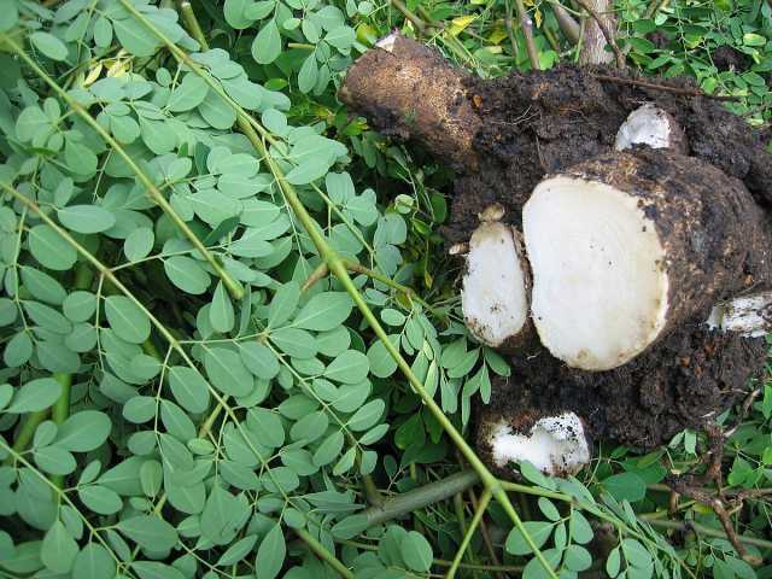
Q: Camera-to-smaller root slice seen at x=496, y=286 range? (Unit: mm) Roughly is fine. Answer in JSON.
A: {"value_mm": 618}
Q: Camera-to-twig seen at x=662, y=87 range? (Unit: mm) Roughly is fine. Answer in JSON.
A: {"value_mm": 642}
Q: Camera-to-white cut cross-section seen at x=592, y=273 range? (Unit: mm) Roughly is fine. Answer in JSON.
A: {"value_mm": 573}
Q: Camera-to-large root tuber seen at x=636, y=252 range? (Unit: mm) Roughly is fine. Answer in JSON.
A: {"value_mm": 561}
Q: Camera-to-surface at x=302, y=352 range? (Unit: mm) Roughly is fine. Answer in JSON.
A: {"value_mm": 565}
Q: Camera-to-surface at x=314, y=442 range? (Unit: mm) Roughly is fine. Answer in JSON.
A: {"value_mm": 585}
